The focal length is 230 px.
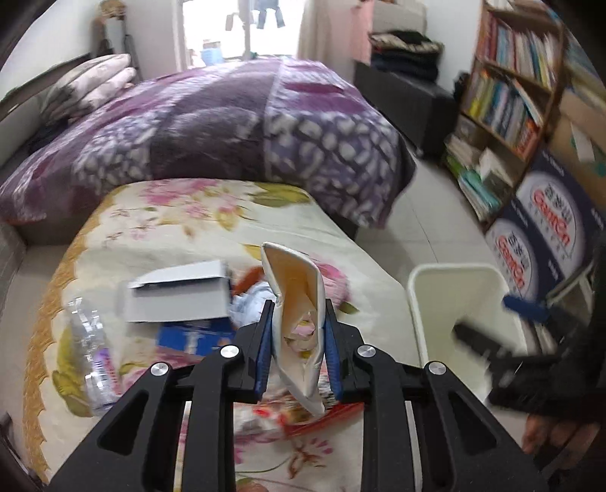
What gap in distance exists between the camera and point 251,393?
0.06 metres

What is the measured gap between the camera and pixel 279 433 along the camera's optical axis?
148 millimetres

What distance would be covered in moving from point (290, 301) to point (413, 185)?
3.181 ft

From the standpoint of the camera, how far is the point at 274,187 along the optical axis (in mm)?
408

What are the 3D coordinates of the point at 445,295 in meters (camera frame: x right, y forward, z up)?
(0.257, 0.345, -0.078)

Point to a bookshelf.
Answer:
(511, 95)

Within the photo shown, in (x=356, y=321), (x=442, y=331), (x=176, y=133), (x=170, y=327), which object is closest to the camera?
(x=170, y=327)

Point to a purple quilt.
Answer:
[227,125]

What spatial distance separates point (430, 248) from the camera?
0.68 metres

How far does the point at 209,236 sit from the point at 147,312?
0.456 feet

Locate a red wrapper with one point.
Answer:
(326, 416)

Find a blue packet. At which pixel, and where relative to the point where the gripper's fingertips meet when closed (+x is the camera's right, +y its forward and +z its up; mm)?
[189, 337], offset (-116, 87, -58)

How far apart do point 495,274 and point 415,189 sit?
659mm

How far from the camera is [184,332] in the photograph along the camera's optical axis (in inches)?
8.70

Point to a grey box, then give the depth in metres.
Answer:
[178,295], 0.230 metres

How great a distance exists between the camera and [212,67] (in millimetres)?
1144

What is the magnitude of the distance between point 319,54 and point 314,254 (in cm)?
220.7

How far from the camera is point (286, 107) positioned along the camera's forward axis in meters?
0.45

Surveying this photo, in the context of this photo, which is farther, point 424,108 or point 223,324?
point 424,108

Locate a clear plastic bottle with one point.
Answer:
(93, 341)

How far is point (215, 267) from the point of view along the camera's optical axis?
0.793ft

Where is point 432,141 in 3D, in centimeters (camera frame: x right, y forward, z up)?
(67.3, 93.6, 54.8)

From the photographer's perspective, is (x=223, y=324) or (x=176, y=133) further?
(x=176, y=133)
